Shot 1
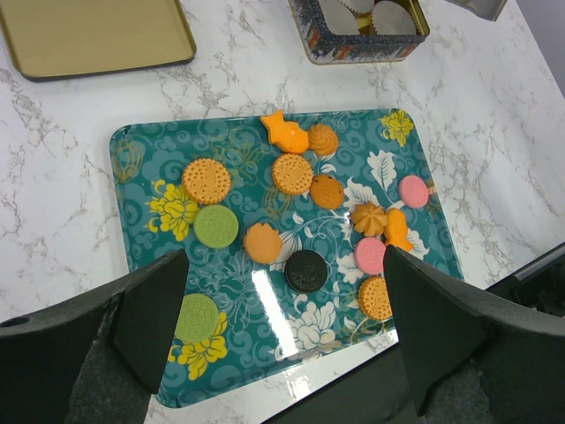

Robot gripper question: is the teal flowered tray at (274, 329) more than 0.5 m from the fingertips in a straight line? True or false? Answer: false
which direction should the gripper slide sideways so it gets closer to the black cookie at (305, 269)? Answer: right
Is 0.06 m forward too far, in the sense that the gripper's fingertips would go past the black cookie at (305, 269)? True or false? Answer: false
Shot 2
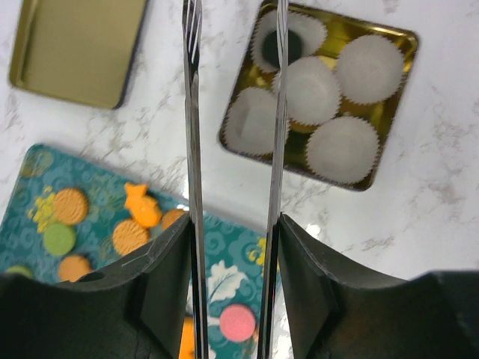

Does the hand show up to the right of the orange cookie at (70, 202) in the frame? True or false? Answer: true
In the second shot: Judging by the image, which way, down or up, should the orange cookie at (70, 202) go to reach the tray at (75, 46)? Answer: up
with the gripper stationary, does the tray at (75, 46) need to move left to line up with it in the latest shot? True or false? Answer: false
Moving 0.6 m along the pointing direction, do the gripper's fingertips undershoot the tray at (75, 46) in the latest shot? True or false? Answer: false
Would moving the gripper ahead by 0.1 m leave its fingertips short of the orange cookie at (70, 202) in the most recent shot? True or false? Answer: true
